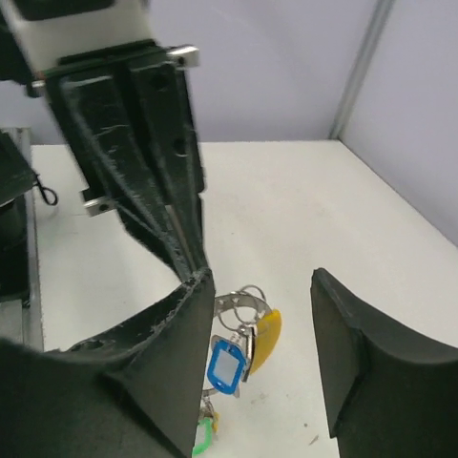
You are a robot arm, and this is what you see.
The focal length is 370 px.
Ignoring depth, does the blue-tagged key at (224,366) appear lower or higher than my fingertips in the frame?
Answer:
lower
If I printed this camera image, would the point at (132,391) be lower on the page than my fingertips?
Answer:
yes
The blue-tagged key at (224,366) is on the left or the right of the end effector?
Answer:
left
